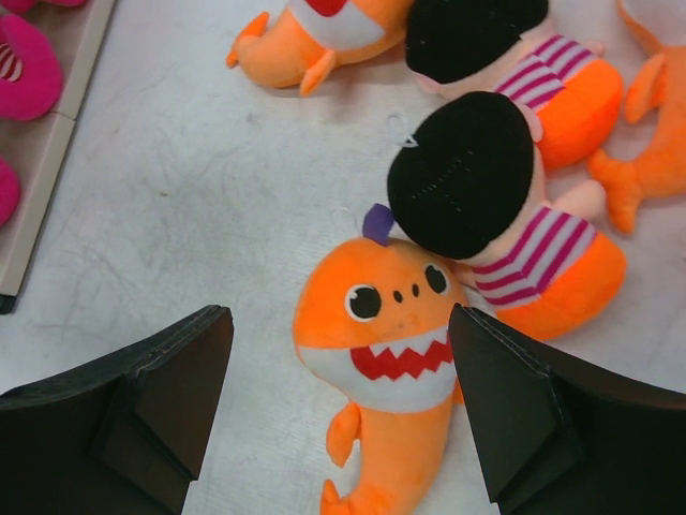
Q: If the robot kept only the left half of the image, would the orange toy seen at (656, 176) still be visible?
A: No.
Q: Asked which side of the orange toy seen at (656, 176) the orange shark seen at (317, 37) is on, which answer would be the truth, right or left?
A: Left.
